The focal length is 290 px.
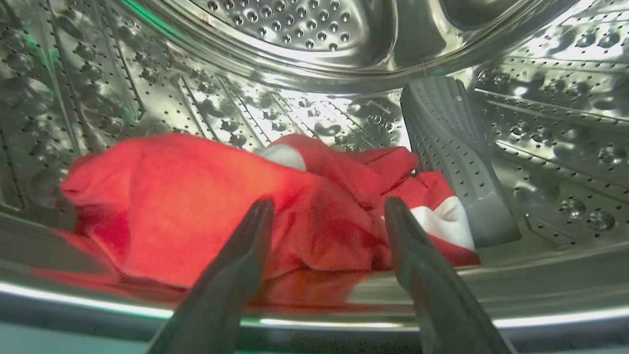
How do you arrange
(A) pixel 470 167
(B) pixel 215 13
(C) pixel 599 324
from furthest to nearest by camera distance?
(B) pixel 215 13, (A) pixel 470 167, (C) pixel 599 324

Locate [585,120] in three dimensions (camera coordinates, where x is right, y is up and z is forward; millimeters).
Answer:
(187, 40, 183)

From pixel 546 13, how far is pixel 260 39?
0.862 feet

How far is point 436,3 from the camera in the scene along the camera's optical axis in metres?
0.262

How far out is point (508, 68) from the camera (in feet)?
0.810

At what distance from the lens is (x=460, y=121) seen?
0.217 meters

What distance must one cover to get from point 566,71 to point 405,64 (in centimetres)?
14.2

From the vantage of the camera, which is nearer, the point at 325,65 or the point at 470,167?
the point at 470,167

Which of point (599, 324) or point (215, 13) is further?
point (215, 13)

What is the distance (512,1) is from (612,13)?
0.074m

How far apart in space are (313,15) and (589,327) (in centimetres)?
30.2

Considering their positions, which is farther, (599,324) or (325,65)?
(325,65)

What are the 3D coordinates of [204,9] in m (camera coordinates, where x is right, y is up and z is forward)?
(-0.106, 0.162, 0.279)

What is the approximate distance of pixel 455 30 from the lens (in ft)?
0.894

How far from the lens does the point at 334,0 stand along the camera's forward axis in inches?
10.62

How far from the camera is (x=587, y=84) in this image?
0.630ft

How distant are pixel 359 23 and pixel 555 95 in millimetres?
184

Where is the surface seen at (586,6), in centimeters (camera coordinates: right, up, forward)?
(21.5, 13.5, 20.5)

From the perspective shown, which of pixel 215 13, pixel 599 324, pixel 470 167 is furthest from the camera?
pixel 215 13

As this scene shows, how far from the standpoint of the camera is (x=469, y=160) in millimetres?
190

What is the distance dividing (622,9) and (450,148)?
0.162 metres

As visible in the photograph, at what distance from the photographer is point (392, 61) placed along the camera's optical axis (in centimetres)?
30.4

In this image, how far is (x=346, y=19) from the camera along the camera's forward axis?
282 millimetres
